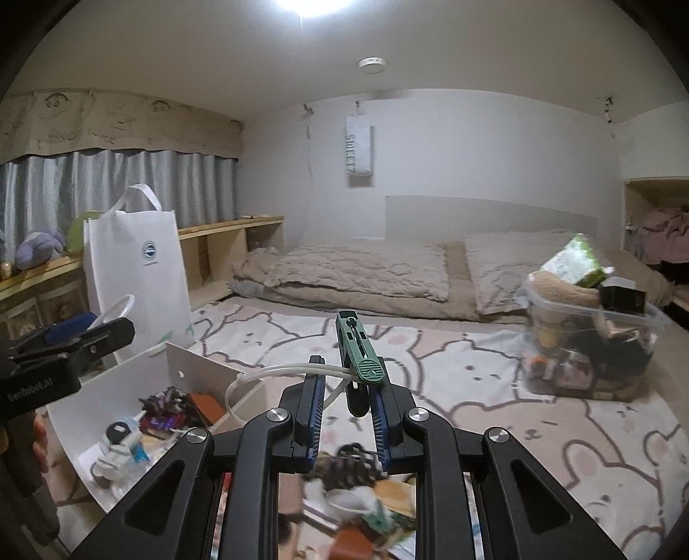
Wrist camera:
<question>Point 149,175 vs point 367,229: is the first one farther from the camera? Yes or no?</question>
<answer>no</answer>
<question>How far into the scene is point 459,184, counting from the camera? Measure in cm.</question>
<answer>107.6cm</answer>
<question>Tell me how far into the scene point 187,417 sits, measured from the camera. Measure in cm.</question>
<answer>37.5cm</answer>
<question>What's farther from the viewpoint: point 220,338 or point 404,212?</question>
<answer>point 404,212</answer>
